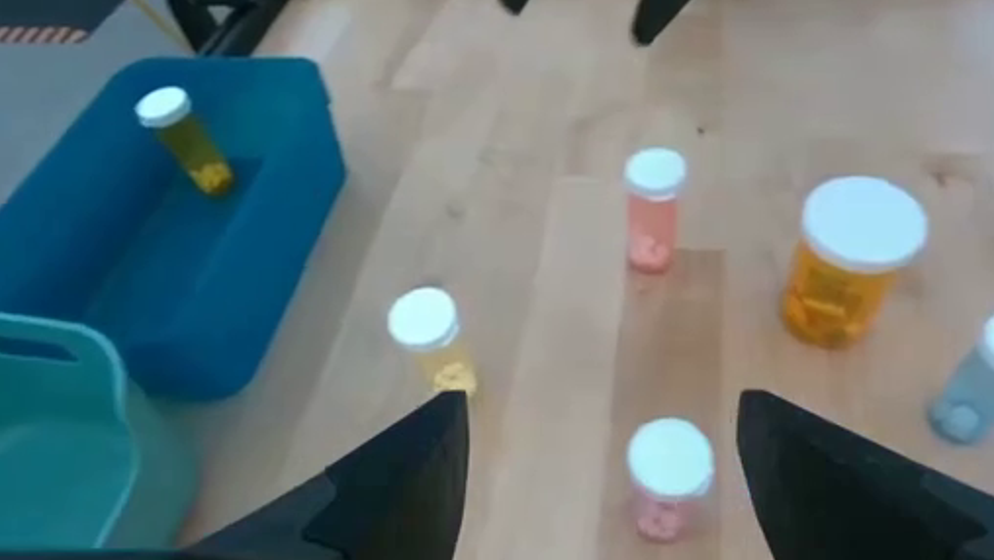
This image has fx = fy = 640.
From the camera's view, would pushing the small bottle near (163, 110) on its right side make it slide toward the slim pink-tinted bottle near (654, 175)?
No.
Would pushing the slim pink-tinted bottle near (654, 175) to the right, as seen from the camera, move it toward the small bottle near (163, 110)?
No.
